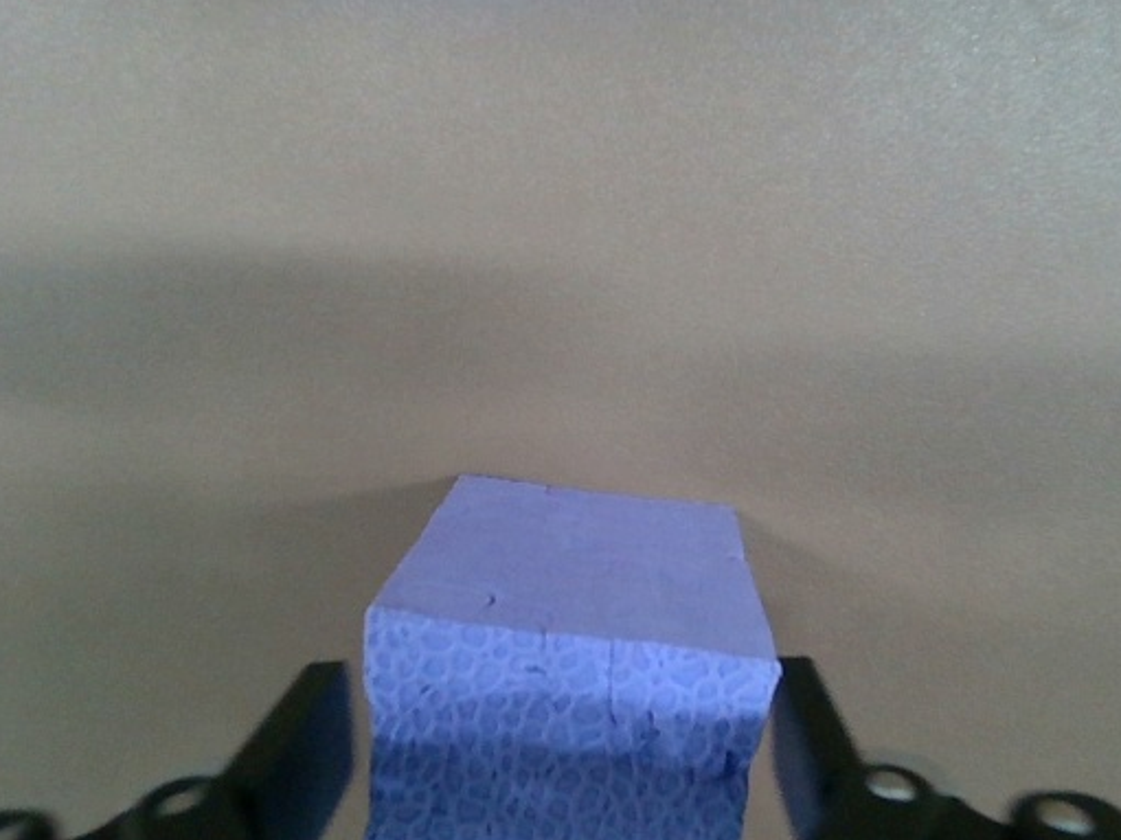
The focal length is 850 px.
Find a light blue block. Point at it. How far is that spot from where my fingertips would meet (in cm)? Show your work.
Where the fingertips would meet: at (563, 681), depth: about 16.4 cm
Light blue block: at (573, 670), depth: about 12.6 cm
Forward = object depth - fingertip depth = 12.6 - 16.4 = -3.8 cm
Right of the fingertips: about 0.4 cm
Down from the fingertips: about -1.5 cm
Total distance = sqrt(forward^2 + right^2 + down^2) = sqrt((-3.8)^2 + 0.4^2 + (-1.5)^2) = 4.1 cm
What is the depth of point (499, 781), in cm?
12.9
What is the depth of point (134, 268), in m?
0.175
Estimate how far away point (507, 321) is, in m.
0.174
